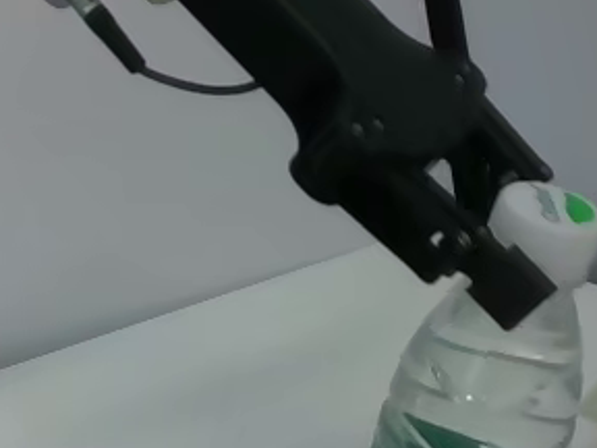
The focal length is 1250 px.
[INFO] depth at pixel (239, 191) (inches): 35.4
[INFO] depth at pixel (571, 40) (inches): 31.3
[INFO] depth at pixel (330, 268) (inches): 36.1
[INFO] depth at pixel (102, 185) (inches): 33.8
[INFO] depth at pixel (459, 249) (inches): 14.7
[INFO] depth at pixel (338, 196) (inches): 14.9
